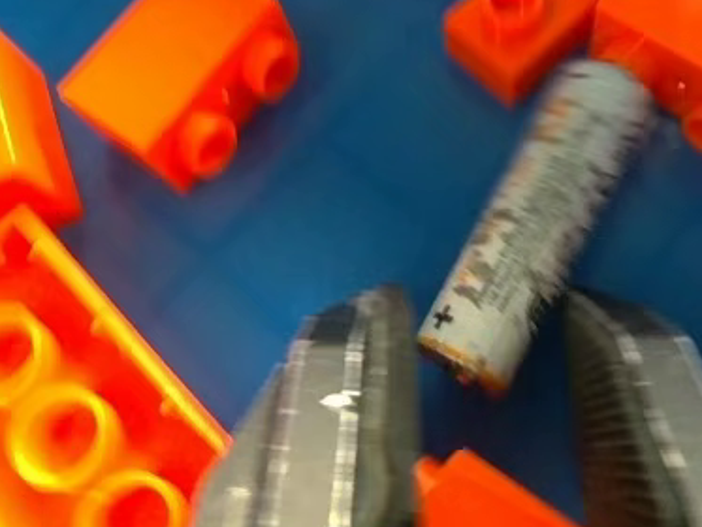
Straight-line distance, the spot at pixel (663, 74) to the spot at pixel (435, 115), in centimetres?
3.4

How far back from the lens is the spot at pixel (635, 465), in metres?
0.066

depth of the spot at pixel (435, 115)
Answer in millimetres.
117

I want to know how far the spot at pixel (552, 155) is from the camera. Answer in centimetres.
10.0

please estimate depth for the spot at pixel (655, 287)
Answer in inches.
4.0

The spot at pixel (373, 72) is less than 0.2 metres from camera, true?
Yep.

